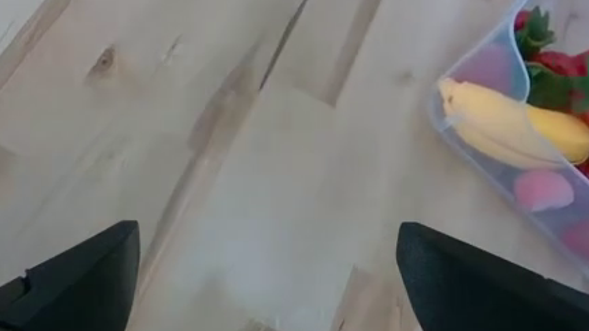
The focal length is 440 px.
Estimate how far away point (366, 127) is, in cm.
26.4
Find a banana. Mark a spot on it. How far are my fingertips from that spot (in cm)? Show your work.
Where the fingertips would meet: pixel (271, 240), depth ≈ 11.0 cm
Banana: pixel (498, 125), depth ≈ 24.3 cm
Forward = object depth - fingertip depth = 24.3 - 11.0 = 13.3 cm
Right of the fingertips ≈ 13.8 cm
Down from the fingertips ≈ -4.0 cm
Total distance = √(forward² + right² + down²) = √(13.3² + 13.8² + (-4.0)²) = 19.6 cm
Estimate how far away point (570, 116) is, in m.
0.25
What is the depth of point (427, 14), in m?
0.30
